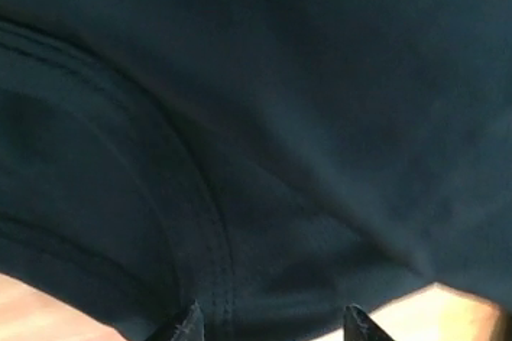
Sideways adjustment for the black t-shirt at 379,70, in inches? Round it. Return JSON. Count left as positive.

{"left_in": -1}

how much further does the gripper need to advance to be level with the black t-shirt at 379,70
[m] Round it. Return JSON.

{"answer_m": 0.03}

